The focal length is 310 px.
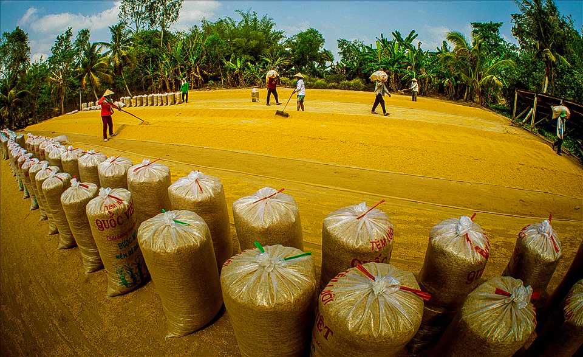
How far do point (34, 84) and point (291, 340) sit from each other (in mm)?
29064

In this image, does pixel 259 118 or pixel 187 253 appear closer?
pixel 187 253

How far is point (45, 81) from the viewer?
2383 cm

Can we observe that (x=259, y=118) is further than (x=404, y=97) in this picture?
No

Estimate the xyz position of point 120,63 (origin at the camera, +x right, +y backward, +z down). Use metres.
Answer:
(-11.80, -21.41, -7.92)

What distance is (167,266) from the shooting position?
241 cm

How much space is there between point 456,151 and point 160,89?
78.0 ft

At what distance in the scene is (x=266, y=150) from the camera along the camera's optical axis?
8.41 m

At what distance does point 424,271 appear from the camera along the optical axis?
2535 mm

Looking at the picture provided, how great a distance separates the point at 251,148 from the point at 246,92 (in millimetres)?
11324

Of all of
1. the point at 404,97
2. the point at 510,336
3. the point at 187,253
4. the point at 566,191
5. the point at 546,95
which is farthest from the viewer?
the point at 404,97

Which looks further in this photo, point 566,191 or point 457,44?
point 457,44

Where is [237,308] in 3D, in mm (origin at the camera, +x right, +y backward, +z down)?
(-325, -1856, 774)

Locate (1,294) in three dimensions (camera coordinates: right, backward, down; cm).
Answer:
(-349, -373, 139)

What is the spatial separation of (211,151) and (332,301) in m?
7.70

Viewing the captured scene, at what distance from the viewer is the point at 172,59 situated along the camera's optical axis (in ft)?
75.8

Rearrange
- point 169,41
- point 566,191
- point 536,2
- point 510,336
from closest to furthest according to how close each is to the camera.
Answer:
point 510,336 < point 566,191 < point 536,2 < point 169,41

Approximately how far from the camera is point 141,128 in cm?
1163

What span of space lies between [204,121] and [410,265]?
9711 millimetres

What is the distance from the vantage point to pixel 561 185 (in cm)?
613

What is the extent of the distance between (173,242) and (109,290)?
1.57 meters

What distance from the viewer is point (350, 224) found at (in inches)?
89.2

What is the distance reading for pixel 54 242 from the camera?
4477 millimetres
